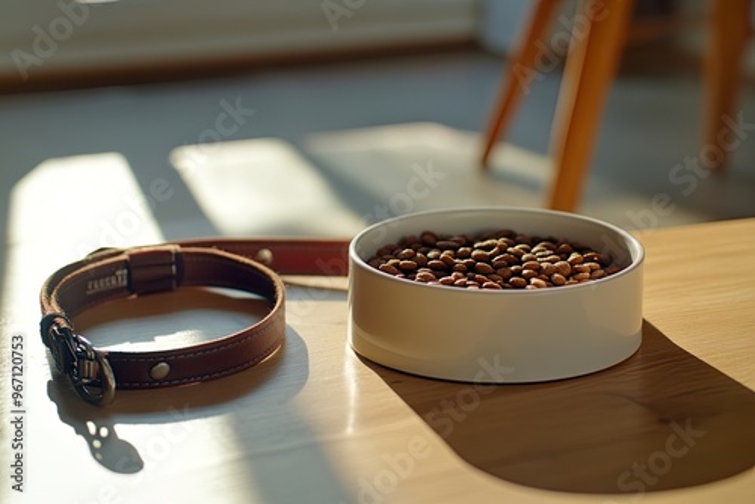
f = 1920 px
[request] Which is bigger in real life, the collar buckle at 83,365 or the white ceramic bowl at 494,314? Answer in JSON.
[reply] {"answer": "white ceramic bowl"}
